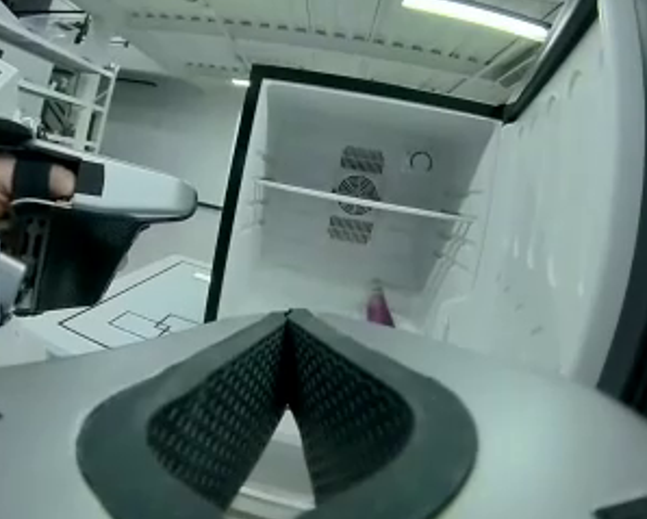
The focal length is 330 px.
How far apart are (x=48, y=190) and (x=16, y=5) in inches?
214.28

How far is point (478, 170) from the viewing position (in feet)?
1.59

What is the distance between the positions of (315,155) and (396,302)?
34.7 centimetres

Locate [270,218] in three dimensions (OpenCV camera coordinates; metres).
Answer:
(-0.108, -0.081, 0.663)

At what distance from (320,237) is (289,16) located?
3.42 metres

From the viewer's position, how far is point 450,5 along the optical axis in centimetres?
177.3

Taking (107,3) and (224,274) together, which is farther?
(107,3)

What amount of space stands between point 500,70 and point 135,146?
5.45 meters

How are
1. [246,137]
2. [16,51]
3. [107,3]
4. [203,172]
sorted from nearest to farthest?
[246,137]
[16,51]
[107,3]
[203,172]

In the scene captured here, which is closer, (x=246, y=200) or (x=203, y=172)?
(x=246, y=200)

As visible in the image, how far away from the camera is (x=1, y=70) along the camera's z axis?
10.0 cm

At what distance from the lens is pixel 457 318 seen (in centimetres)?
43.3

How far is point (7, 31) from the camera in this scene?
1.49 m

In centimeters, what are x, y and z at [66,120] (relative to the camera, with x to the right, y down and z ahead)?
(-285.2, -135.3, 274.5)

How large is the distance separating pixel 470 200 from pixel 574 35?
1.178 feet

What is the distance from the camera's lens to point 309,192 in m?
0.50

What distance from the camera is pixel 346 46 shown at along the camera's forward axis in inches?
130.93

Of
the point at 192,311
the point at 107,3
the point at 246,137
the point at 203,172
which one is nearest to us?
the point at 246,137

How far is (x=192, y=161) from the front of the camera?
4.71 m

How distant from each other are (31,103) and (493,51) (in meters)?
4.93

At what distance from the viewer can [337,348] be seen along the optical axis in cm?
9.6

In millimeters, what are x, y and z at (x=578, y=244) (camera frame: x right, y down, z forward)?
(157, 0, 182)

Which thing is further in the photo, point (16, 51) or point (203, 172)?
point (203, 172)
